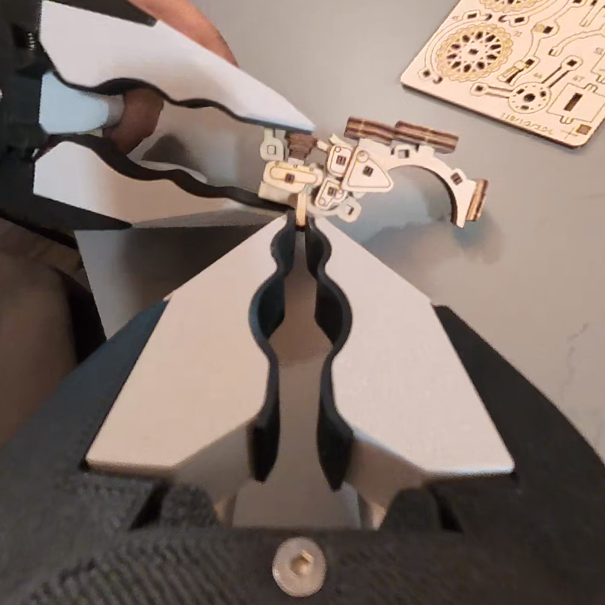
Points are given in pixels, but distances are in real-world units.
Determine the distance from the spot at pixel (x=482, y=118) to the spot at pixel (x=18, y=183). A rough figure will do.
~20 centimeters
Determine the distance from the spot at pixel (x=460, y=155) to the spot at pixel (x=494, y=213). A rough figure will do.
~3 centimeters
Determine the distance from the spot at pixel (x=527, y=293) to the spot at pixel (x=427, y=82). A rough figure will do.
~11 centimeters
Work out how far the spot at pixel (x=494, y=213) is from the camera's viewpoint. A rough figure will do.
~18 centimeters
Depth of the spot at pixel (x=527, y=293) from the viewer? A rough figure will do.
~17 centimeters
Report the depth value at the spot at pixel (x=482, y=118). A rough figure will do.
~19 centimeters
